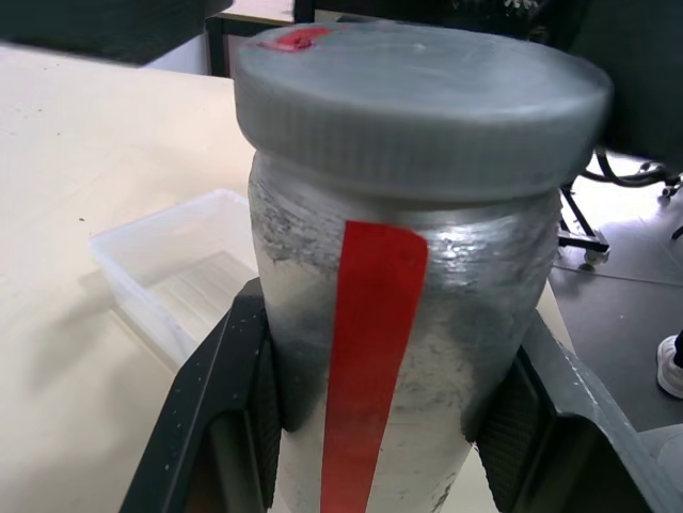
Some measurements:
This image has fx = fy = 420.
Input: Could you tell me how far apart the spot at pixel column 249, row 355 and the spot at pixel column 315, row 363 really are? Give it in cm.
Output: About 1 centimeter
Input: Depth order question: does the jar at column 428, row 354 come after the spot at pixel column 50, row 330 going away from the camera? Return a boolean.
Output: False
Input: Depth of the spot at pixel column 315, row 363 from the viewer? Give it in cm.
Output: About 6 centimeters
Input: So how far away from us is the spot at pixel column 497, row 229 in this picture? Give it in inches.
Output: About 2 inches
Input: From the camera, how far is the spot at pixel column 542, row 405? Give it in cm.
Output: About 6 centimeters
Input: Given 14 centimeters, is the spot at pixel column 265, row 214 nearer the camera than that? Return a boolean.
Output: True
